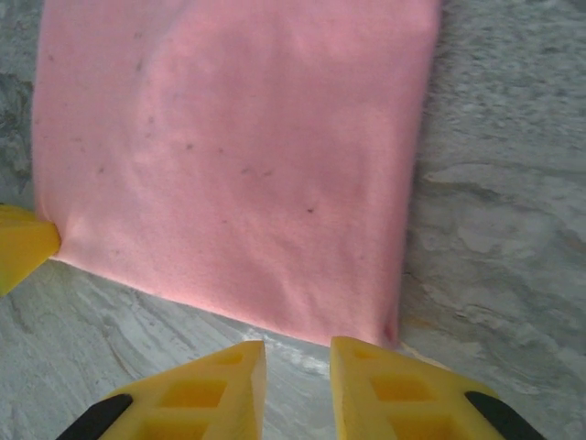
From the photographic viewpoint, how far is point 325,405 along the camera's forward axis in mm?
134

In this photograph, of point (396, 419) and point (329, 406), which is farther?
point (329, 406)

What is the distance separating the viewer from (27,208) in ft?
0.722

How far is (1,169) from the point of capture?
0.766ft

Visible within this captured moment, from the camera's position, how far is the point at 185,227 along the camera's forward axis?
5.59 inches

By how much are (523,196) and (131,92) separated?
0.520ft

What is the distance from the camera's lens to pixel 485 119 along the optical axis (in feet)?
0.348

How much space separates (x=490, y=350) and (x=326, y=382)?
0.058 metres

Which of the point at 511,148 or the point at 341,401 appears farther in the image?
the point at 511,148

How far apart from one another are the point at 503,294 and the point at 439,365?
0.030 meters

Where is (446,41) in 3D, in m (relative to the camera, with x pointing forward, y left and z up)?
(0.110, -0.047, 0.056)

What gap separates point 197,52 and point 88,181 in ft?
0.284

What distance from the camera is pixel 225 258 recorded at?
0.442ft

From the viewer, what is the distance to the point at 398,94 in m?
0.111

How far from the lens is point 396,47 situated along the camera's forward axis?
110 millimetres

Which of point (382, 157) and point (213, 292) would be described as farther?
point (213, 292)

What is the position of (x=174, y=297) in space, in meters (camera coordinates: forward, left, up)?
(0.148, 0.050, -0.032)
